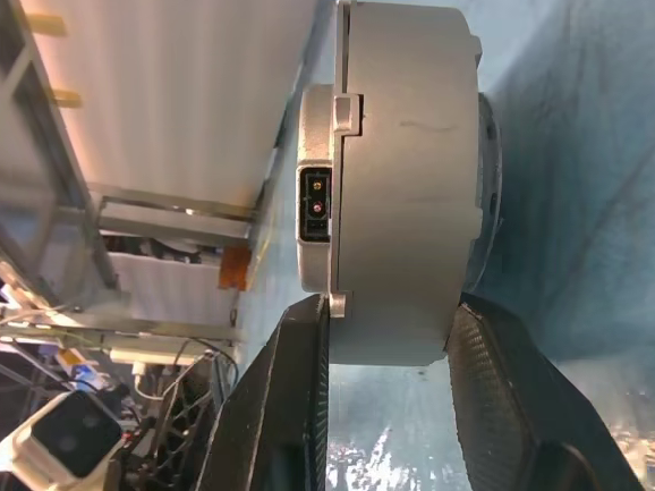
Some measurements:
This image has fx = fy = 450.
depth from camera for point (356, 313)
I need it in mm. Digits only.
89
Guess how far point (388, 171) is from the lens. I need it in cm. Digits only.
8.2
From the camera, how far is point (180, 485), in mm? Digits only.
232
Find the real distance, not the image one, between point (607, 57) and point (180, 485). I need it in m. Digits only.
0.259
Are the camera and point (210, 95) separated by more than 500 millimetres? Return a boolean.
True
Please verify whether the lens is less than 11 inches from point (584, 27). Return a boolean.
True
